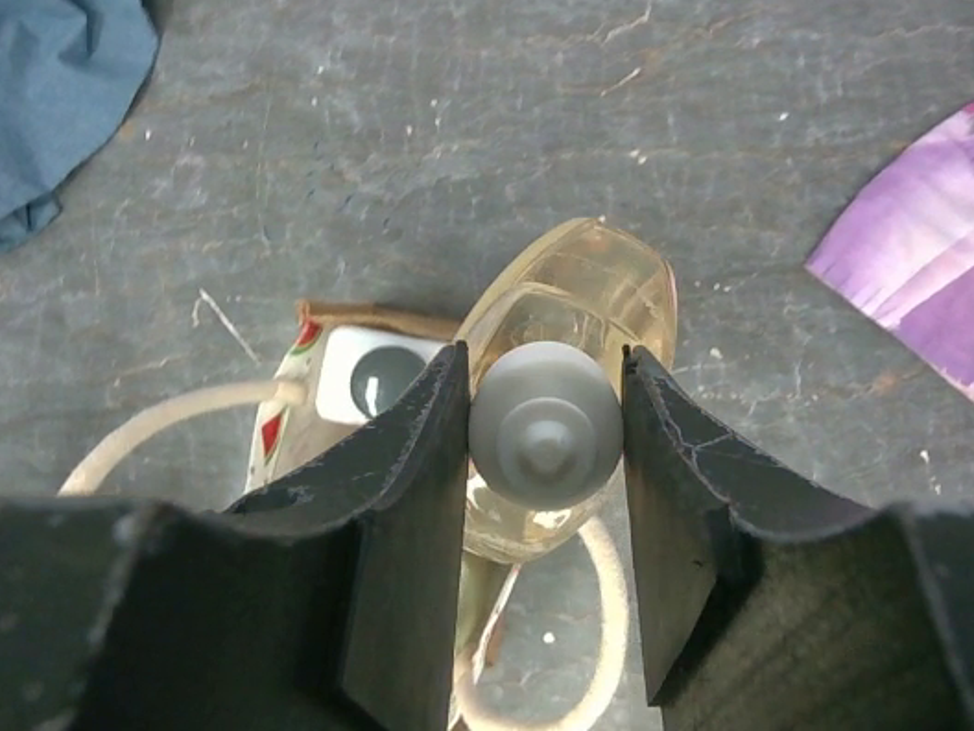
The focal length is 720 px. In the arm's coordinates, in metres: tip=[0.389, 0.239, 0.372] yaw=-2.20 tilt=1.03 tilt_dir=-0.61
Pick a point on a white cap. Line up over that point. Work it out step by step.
White cap: at (546, 416)
Spot straight below the gripper: (547, 371)
Error right in the picture ~ 0.000 m
Error up in the picture ~ -0.009 m
Picture right, in the arm's axes = (cos(yaw), sin(yaw)) = (cos(-2.20), sin(-2.20)) = (-0.589, -0.808)
Picture up, in the arm's axes = (-sin(yaw), cos(yaw)) = (0.808, -0.589)
Move = error right * picture right + error up * picture up = 0.000 * (-0.589, -0.808) + (-0.009) * (0.808, -0.589) = (-0.007, 0.005) m
Goal = tip + move = (0.389, 0.239) + (-0.007, 0.005) = (0.382, 0.244) m
Length of the move = sqrt((-0.007)**2 + 0.005**2) = 0.009 m
Lined up before the move (within 0.02 m)? 0.009 < 0.02, so yes
